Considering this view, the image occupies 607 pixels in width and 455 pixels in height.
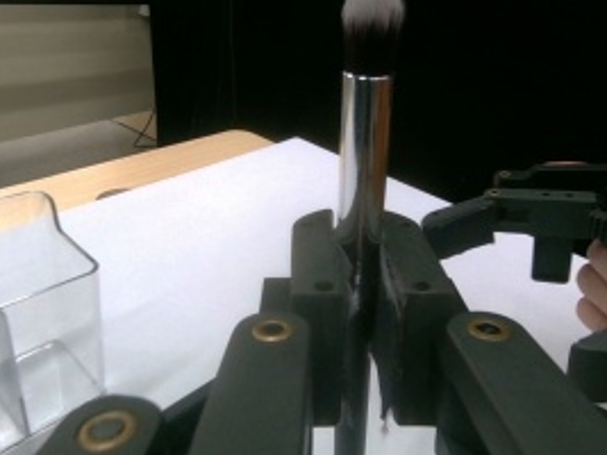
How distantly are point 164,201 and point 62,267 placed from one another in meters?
0.210

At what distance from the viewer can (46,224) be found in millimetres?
249

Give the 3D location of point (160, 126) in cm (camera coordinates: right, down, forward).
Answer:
(-40.9, -28.9, 140.5)

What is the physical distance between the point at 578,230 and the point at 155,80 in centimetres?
128.4

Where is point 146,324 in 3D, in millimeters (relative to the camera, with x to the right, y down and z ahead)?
(-102, 63, 321)

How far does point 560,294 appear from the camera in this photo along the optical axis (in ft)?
1.375

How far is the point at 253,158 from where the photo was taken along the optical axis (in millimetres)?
572

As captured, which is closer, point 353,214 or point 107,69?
point 353,214

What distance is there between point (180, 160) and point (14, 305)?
39.7 centimetres

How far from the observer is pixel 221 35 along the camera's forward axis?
138.0 centimetres

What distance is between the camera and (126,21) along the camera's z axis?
5.261 ft

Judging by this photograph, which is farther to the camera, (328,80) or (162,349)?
(328,80)

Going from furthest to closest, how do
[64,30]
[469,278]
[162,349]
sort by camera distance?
[64,30] → [469,278] → [162,349]

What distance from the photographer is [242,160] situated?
56.0 cm

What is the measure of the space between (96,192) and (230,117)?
3.648ft

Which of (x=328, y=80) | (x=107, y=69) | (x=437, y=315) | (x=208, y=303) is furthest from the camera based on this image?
(x=107, y=69)

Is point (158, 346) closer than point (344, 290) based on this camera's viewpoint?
No

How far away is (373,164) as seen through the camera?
0.272ft

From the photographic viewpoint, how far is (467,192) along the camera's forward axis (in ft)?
3.438

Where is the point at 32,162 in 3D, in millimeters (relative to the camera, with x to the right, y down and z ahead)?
(-964, -231, 1749)

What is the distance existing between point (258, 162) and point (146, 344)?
0.979ft

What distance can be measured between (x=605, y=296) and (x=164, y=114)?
133.0 cm

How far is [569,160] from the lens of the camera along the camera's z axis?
884 millimetres
